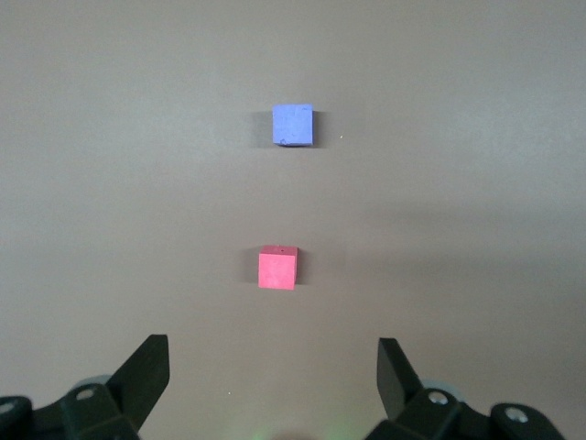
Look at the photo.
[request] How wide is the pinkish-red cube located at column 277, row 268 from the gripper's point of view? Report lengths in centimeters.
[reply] Approximately 6.4 cm.
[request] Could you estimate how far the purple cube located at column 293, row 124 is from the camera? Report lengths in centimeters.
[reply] Approximately 54.7 cm.
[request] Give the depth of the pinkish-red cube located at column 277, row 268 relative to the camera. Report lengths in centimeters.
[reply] Approximately 58.8 cm.
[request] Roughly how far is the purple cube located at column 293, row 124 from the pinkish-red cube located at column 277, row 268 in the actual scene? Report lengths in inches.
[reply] Approximately 9.1 in.
